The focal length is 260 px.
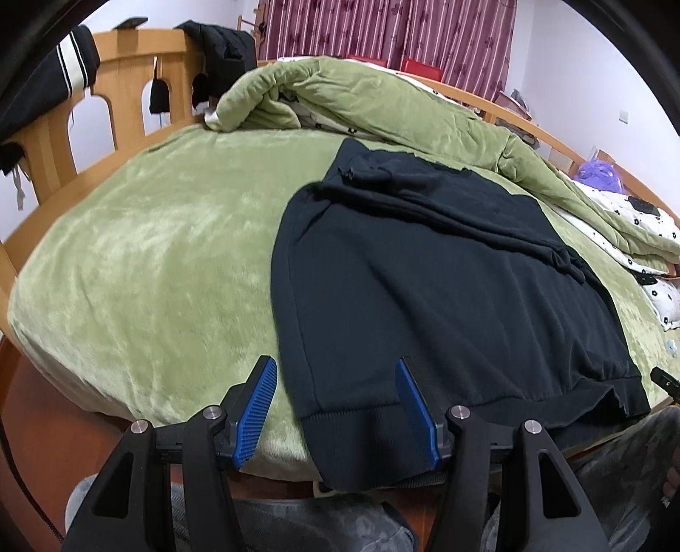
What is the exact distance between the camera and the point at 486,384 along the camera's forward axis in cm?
16.9

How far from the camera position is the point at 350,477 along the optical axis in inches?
4.88

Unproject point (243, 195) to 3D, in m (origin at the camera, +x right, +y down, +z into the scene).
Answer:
(-0.131, -0.143, 0.337)

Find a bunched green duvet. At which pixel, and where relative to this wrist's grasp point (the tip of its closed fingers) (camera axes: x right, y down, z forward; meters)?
[361, 98], offset (0.075, -0.607, 0.467)

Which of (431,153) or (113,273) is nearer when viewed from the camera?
(113,273)

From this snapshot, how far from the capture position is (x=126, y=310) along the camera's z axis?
0.585 ft

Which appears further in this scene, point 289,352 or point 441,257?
point 441,257

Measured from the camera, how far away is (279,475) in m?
0.148

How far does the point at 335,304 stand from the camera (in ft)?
0.679

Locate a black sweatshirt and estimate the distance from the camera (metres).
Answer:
(446, 289), 0.237 metres

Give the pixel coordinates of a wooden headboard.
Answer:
(128, 85)

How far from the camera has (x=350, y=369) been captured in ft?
0.556

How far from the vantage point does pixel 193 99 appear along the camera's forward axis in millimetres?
661

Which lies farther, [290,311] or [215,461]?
[290,311]

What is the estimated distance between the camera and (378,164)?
46.4 cm

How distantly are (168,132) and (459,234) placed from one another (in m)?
0.810

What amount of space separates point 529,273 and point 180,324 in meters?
0.389

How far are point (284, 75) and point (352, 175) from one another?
0.510 metres

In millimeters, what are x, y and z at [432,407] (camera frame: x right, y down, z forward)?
(32, 37, 77)

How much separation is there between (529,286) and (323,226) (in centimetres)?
25.6
